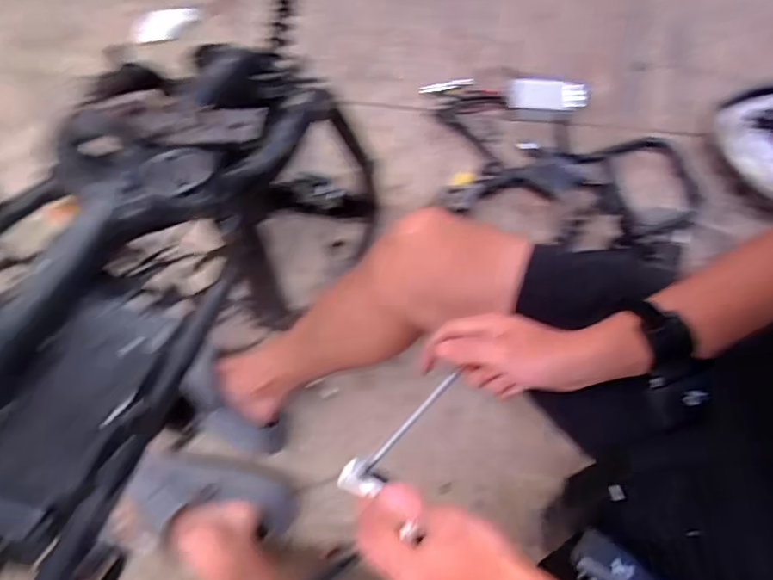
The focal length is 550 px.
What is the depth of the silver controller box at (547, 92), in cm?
104.9
